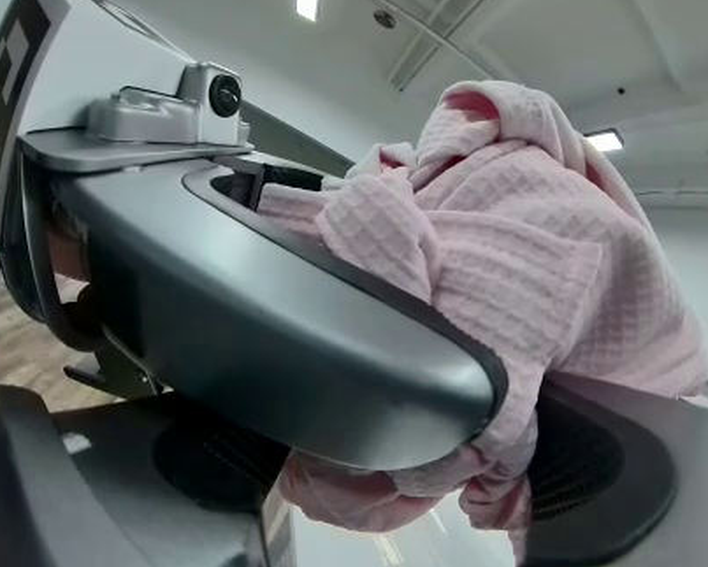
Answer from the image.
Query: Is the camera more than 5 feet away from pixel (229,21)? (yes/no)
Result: Yes
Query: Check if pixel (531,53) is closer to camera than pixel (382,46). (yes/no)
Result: Yes
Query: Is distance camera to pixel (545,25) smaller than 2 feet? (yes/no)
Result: No
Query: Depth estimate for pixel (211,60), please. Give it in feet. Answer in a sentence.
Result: It's roughly 8.0 feet from the lens.
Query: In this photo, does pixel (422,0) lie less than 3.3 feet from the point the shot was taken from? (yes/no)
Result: No
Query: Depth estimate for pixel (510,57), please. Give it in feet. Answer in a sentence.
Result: I'd say 5.3 feet.
